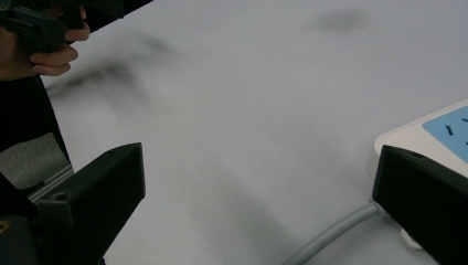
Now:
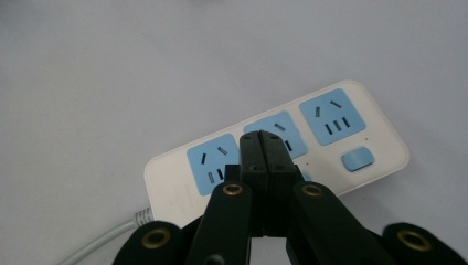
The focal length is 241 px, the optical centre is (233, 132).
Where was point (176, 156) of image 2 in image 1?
[409, 130]
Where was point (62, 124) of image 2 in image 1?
[232, 130]
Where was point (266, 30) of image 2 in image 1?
[426, 39]
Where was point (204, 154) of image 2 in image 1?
[447, 126]
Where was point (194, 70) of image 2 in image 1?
[362, 76]
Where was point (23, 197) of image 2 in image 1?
[205, 197]
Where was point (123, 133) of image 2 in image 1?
[303, 132]
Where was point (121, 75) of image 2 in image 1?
[284, 87]
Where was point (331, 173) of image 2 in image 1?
out of view
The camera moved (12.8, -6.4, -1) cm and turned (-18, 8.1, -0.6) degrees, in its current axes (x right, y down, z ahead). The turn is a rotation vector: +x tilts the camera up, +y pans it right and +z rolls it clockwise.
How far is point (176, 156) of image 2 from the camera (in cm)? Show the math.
Match in image 1: (409, 130)
Lens distortion: small
Without the rotation = (409, 130) rotated by (18, -8.1, 0.6) degrees = (369, 57)
Parallax in x = 369 - 176 = 193 px
Pixels from centre = 369 - 233 = 136 px
Depth = (focal length * move right - pixels from centre * move ahead) / parallax = (241 * 12.8 - 136 * (-1)) / 193 = (3084.8 - (-136)) / 193 = 3220.8 / 193 = 16.7 cm
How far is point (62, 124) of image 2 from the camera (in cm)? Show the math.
Match in image 1: (232, 130)
Lens distortion: small
Without the rotation = (232, 130) rotated by (18, -8.1, 0.6) degrees = (197, 51)
Parallax in x = 197 - 62 = 135 px
Pixels from centre = 197 - 233 = -36 px
Depth = (focal length * move right - pixels from centre * move ahead) / parallax = (241 * 12.8 - (-36) * (-1)) / 135 = (3084.8 - 36) / 135 = 3048.8 / 135 = 22.6 cm
